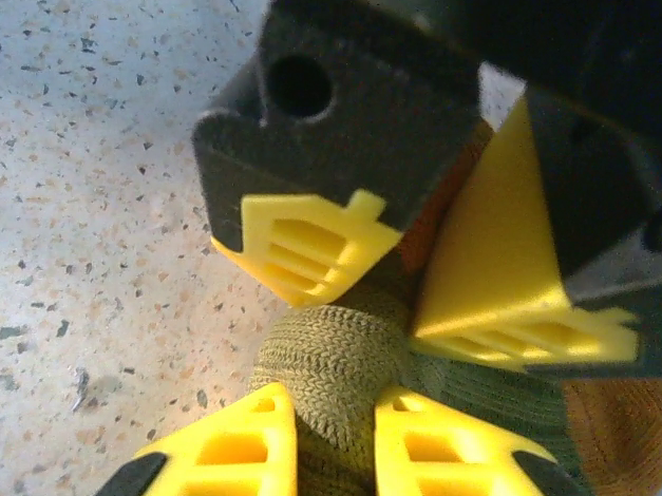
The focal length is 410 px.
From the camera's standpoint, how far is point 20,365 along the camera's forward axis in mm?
95

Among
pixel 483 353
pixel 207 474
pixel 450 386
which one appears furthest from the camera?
pixel 450 386

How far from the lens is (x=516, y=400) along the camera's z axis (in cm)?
11.4

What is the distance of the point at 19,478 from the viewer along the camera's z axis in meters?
0.089

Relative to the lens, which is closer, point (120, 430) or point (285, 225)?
point (285, 225)

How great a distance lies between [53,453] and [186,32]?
13.0 centimetres

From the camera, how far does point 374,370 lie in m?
0.082

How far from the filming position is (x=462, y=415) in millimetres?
74

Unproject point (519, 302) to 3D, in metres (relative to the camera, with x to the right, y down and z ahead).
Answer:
(0.027, 0.008, 0.060)

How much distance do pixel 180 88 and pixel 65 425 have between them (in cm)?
10.1

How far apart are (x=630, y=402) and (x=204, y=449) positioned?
14.0 centimetres

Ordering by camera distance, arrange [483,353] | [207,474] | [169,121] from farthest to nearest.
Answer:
[169,121]
[483,353]
[207,474]

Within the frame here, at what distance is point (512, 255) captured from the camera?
0.218 feet

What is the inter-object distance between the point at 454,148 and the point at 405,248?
6.0 cm

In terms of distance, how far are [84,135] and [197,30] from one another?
0.055m

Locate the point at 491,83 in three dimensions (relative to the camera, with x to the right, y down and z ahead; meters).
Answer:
(0.073, -0.075, 0.189)

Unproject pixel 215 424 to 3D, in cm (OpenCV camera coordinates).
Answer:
(-2.0, 3.1, 7.2)

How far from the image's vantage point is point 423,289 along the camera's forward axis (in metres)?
0.095

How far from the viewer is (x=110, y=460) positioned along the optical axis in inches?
3.76

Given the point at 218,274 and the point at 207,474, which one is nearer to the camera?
the point at 207,474

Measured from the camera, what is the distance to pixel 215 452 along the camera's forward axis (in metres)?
0.069

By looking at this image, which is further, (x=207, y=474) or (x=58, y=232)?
(x=58, y=232)

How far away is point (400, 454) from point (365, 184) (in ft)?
0.143
